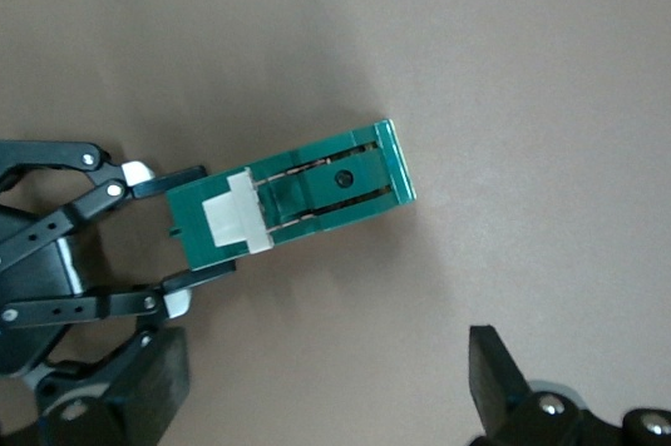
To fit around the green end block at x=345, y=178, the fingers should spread 0.04 m.
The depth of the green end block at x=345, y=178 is 0.23 m.
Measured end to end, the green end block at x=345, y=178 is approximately 0.12 m.
